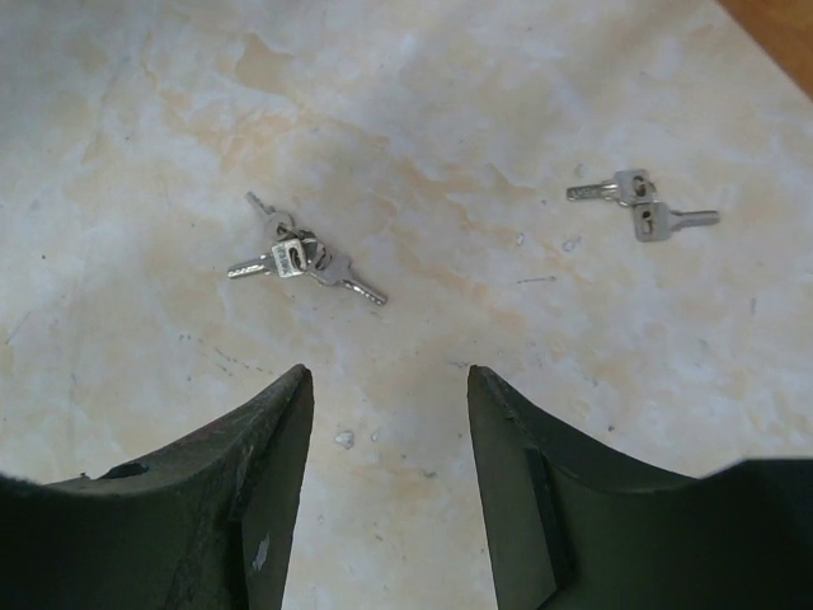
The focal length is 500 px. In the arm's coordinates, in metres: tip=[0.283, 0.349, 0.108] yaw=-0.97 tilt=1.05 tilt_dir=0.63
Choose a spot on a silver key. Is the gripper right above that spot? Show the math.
Silver key: at (656, 221)
Where the gripper would land: (404, 385)
Gap right in the image ~ 0.123 m
Gap up in the image ~ 0.078 m
Image right, in the arm's axes = (cos(yaw), sin(yaw)) = (cos(-0.97), sin(-0.97)) = (0.565, -0.825)
Image up, in the arm's axes = (-sin(yaw), cos(yaw)) = (0.825, 0.565)
Move = gap right * image right + gap up * image up = 0.123 * (0.565, -0.825) + 0.078 * (0.825, 0.565) = (0.134, -0.057) m
Target = tip + move = (0.283, 0.349) + (0.134, -0.057) = (0.417, 0.292) m
Length of the move = sqrt(0.134**2 + (-0.057)**2) = 0.146 m
Lined up (within 0.02 m)? 0.146 >= 0.02, so no
